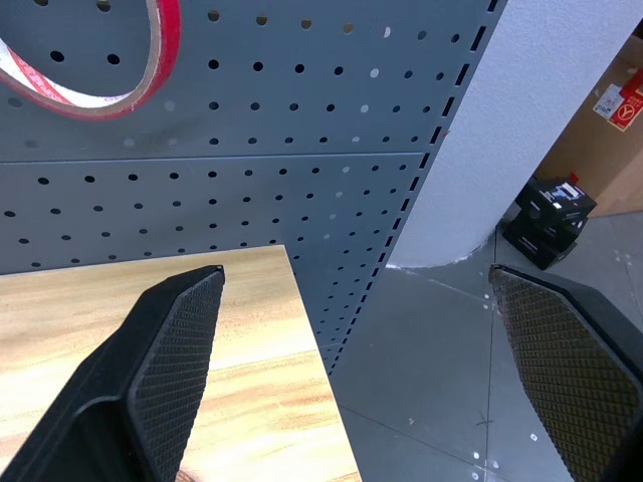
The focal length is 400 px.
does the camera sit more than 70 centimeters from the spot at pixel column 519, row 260 Yes.
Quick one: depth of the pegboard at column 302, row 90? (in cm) About 24.5 centimeters from the camera.
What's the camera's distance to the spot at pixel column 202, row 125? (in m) Roughly 0.240 meters from the viewpoint.
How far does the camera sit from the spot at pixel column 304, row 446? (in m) Close to 0.240 meters.
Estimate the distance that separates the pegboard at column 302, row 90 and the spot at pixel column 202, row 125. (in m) My estimate is 0.065 meters.
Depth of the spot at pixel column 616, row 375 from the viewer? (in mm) Close to 62 millimeters.
